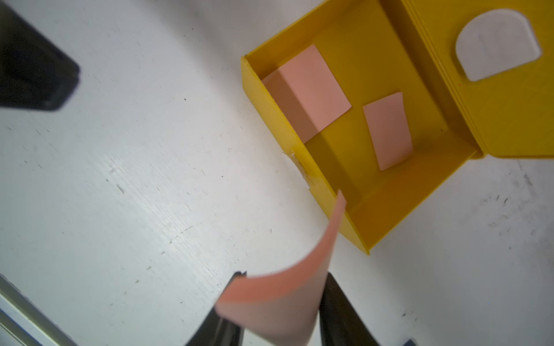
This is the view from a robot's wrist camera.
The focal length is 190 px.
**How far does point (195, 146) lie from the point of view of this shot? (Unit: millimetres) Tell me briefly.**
Point (195, 146) appears at a camera distance of 195 mm.

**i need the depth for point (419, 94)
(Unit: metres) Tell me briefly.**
The distance from the camera to point (419, 94) is 0.245 m.

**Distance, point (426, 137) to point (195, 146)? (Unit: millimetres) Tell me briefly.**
Straight-line distance, point (426, 137) to point (195, 146): 281 mm.

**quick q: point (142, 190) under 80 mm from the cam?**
No.

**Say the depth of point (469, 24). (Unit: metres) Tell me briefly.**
The camera sees point (469, 24) at a depth of 0.126 m.

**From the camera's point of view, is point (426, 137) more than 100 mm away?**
Yes.

